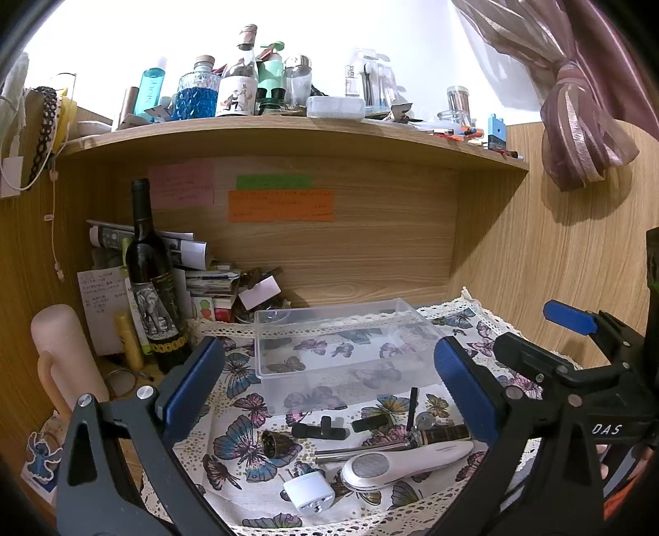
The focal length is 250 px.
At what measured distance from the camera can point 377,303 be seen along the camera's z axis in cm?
43.8

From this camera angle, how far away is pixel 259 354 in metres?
0.281

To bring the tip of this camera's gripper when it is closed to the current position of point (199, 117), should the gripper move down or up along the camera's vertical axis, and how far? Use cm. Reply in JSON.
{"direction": "up", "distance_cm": 21.8}

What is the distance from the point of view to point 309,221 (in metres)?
0.498

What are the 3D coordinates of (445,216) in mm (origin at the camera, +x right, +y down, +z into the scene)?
(284, -123, 567)

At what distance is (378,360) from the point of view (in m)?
0.277

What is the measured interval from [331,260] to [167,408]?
0.481m

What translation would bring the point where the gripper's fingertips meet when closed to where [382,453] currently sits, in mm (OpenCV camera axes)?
(51, 145, 61)

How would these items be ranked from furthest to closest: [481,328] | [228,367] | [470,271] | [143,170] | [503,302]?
[470,271], [481,328], [503,302], [143,170], [228,367]

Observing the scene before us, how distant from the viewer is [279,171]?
45.5 cm

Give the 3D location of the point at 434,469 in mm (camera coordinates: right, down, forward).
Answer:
(109, 210, 182)

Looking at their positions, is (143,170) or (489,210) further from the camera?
(489,210)

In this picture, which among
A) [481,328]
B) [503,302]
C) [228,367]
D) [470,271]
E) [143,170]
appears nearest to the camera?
[228,367]

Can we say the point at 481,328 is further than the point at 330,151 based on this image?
Yes

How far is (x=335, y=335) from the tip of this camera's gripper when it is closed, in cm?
34.4

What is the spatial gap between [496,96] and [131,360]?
3.031ft

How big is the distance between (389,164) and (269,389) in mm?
472

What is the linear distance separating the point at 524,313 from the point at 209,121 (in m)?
0.584

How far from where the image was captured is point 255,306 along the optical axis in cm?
44.3

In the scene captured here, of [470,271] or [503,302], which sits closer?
[503,302]

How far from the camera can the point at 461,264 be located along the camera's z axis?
0.567 m

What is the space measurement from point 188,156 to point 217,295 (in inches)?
10.23

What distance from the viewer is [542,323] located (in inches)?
13.03

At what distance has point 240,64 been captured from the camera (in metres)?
0.238

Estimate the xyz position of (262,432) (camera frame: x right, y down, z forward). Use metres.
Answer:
(-0.073, 0.180, 0.226)

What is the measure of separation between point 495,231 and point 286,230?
43.7 cm

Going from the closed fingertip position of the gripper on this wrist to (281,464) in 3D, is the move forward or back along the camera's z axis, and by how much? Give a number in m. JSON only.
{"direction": "forward", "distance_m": 0.071}
